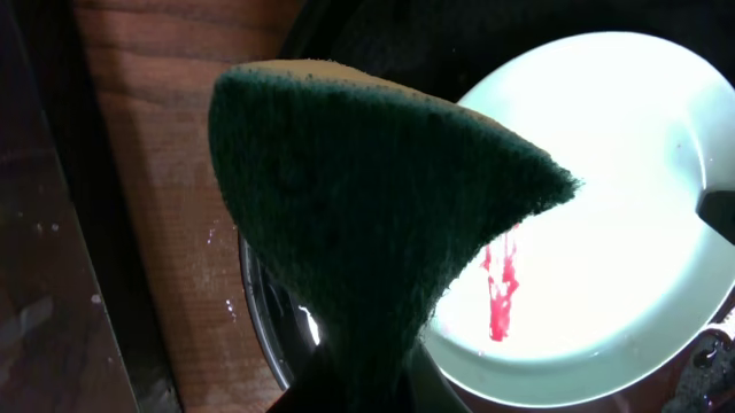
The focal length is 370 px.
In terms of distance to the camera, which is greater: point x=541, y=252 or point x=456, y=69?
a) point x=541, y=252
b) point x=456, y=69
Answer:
a) point x=541, y=252
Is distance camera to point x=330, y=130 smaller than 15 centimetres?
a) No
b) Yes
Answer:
b) Yes
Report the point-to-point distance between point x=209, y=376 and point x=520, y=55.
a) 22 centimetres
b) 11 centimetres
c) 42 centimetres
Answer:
a) 22 centimetres
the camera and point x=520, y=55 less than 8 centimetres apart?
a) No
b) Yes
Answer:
a) No
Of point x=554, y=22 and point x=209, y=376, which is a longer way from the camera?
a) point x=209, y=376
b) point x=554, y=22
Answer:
a) point x=209, y=376
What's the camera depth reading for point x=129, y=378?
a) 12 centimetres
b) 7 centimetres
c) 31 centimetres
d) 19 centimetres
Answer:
d) 19 centimetres
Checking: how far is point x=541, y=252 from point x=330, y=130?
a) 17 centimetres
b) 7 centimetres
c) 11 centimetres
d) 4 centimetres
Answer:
a) 17 centimetres
